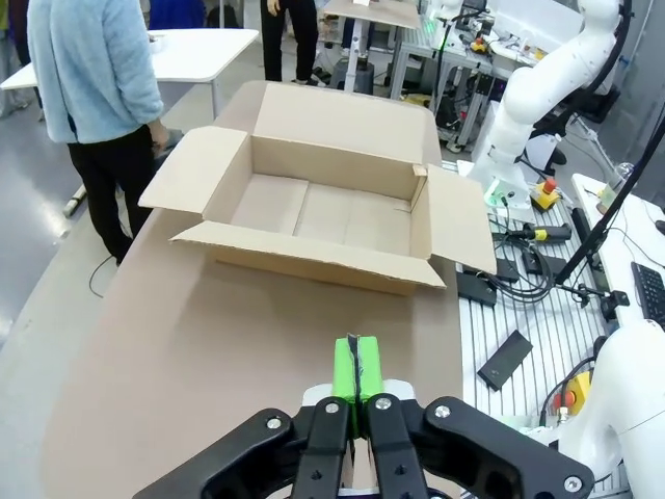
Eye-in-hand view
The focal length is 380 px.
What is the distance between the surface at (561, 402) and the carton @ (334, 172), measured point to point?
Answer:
66.7 centimetres
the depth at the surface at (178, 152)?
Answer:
64.0 centimetres
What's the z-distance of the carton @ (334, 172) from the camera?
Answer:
75.9 centimetres
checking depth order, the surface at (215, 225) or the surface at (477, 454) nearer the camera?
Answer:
the surface at (477, 454)
